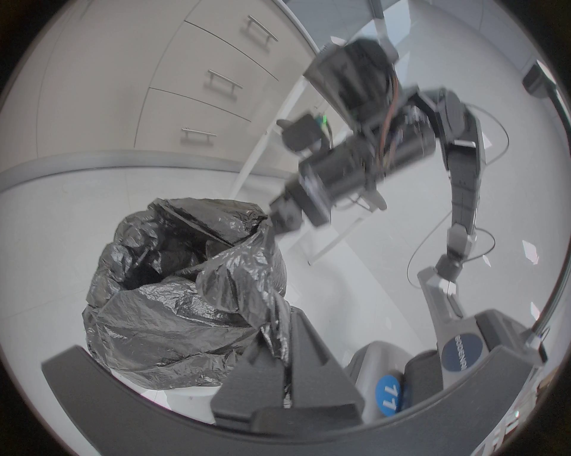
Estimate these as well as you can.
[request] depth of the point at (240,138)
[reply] 67.0 cm.
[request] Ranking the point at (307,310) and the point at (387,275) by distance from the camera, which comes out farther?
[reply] The point at (387,275).
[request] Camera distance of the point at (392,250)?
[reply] 107.3 cm.
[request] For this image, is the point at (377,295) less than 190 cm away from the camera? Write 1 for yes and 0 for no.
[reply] 1
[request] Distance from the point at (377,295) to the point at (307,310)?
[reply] 77.7 cm.
